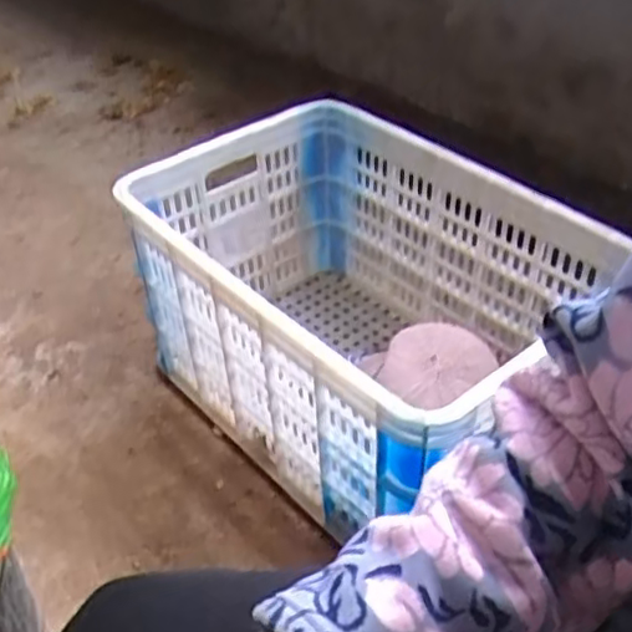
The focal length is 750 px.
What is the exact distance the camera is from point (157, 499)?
87.5 centimetres

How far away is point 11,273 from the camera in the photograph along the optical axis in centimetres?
125.7

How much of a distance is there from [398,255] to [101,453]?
18.82 inches

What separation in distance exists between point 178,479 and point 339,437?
0.260 meters

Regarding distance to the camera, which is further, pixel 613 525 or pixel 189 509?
pixel 189 509

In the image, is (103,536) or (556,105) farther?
(556,105)

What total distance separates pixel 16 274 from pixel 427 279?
68.1cm

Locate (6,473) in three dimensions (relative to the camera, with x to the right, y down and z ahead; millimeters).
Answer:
(-231, 118, 567)

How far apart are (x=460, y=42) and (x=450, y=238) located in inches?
20.24

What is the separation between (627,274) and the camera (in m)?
0.350

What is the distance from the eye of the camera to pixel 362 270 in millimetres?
1157

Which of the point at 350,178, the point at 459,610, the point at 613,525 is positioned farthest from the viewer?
the point at 350,178

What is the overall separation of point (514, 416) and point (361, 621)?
13.0 centimetres

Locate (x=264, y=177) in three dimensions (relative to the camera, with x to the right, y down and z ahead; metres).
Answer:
(-0.070, -0.188, 1.030)

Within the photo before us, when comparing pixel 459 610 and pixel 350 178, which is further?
pixel 350 178

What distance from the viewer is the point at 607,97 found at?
1.285m

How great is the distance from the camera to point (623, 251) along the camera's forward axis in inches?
31.24

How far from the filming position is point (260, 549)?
0.845 metres

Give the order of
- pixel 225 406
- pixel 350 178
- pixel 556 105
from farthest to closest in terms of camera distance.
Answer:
pixel 556 105
pixel 350 178
pixel 225 406

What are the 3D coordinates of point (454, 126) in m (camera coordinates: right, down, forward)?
(0.290, -0.396, 1.577)

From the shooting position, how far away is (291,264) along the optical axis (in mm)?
1152

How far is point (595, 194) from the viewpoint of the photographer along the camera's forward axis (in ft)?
4.363

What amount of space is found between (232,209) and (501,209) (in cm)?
36.4
